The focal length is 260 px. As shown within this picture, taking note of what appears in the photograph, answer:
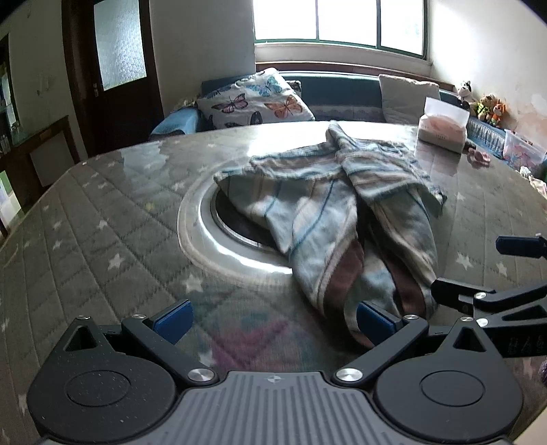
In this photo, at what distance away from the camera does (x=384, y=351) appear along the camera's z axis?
0.070 m

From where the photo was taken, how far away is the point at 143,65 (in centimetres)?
164.0

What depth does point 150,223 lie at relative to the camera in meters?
0.295

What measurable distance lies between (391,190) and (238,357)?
21.2cm

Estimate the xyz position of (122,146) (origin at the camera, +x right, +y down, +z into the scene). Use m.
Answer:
(-1.420, -0.872, 1.921)

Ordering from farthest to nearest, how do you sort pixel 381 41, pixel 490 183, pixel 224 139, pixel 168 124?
pixel 381 41
pixel 168 124
pixel 224 139
pixel 490 183

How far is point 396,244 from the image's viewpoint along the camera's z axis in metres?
0.210

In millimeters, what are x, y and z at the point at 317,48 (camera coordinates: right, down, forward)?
(406, -1891, 1957)

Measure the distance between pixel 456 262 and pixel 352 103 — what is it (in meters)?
1.868

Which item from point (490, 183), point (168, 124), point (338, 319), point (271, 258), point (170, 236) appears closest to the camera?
point (338, 319)

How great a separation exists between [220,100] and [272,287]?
5.030 feet

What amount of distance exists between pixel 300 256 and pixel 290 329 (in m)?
0.065

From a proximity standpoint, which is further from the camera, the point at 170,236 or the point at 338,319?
the point at 170,236

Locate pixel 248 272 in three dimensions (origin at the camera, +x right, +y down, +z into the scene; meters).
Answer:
(-0.025, 0.029, 0.228)

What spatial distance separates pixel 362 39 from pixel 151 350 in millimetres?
3095

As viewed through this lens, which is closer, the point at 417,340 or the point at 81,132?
the point at 417,340

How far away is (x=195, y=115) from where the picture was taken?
1.364 meters

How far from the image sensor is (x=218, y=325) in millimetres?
187

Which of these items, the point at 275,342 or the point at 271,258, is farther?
the point at 271,258

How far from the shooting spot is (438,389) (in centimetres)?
4.6

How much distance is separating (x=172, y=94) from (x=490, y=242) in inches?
83.08

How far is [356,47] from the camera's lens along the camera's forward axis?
77.09 inches

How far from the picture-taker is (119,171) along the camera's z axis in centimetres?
44.1
